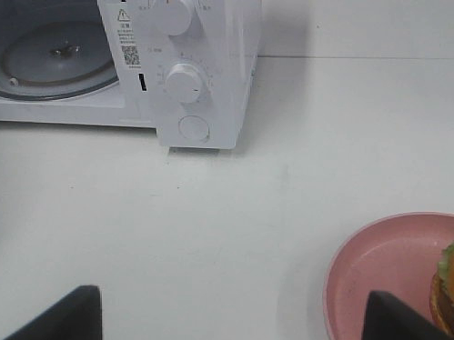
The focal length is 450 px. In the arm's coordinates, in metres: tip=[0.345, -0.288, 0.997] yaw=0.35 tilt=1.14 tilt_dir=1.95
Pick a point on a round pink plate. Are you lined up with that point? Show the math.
Round pink plate: pixel (381, 283)
Going straight down, the gripper lands: below the image
Gap right in the image ≈ 0.121 m
Gap up in the image ≈ 0.166 m
Image right, in the arm's axes = (cos(yaw), sin(yaw)) = (cos(0.35), sin(0.35)) = (0.939, 0.343)
Image up, in the arm's axes = (-sin(yaw), cos(yaw)) = (-0.343, 0.939)
Move = gap right × image right + gap up × image up = 0.121 × (0.939, 0.343) + 0.166 × (-0.343, 0.939) = (0.057, 0.197) m
Target = tip + move = (0.345, -0.288) + (0.057, 0.197) = (0.402, -0.091) m
Length of the move = √(0.057² + 0.197²) = 0.205 m
Lined up (within 0.02 m)? 0.205 ≥ 0.02, so no
